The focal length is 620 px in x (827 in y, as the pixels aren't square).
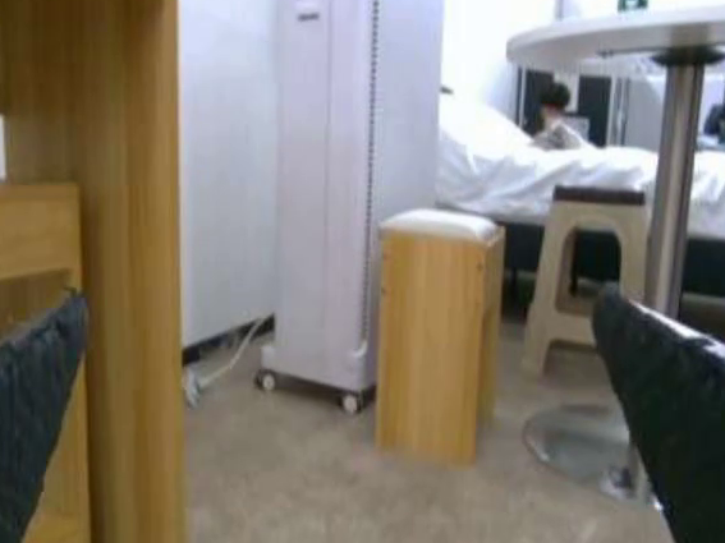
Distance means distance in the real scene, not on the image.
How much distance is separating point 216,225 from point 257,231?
9.54 inches

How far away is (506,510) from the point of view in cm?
126.3

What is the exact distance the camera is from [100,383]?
0.946m

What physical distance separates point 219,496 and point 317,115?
2.422 ft

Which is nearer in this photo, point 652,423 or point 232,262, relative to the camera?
point 652,423

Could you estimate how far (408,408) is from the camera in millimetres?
1444

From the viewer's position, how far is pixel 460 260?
138.8 cm

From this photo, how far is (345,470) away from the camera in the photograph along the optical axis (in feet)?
4.457

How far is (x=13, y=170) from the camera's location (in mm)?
988

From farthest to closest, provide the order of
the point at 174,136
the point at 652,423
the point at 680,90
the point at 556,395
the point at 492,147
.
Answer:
the point at 492,147, the point at 556,395, the point at 680,90, the point at 174,136, the point at 652,423

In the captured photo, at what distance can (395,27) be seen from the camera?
156.9 cm

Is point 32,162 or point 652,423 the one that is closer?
point 652,423

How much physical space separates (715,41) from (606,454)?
701 millimetres

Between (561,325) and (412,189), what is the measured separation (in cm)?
66.3

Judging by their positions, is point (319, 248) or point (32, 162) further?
point (319, 248)

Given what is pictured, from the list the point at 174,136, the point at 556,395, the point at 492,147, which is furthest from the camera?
the point at 492,147

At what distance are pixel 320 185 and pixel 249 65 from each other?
31.63 inches

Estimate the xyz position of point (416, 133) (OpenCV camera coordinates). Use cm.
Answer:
(14.0, -27.7, 172.6)

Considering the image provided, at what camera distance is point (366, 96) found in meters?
1.497

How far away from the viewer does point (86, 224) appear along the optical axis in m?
0.922

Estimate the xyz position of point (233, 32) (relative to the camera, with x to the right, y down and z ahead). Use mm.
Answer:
(-445, -612, 2127)

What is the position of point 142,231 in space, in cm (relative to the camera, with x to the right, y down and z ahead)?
(-31.9, -4.3, 87.8)

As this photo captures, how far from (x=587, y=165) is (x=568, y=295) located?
710mm
